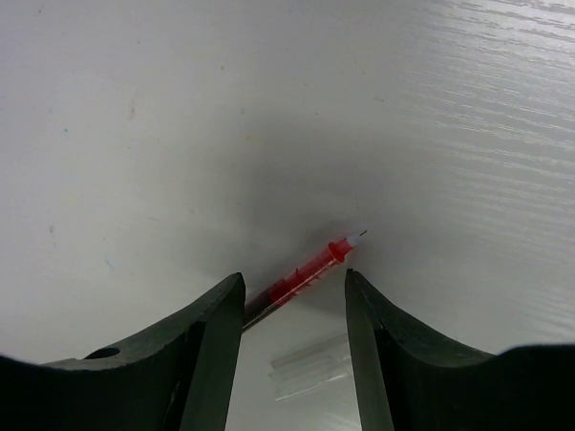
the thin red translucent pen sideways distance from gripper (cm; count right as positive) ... -0.3
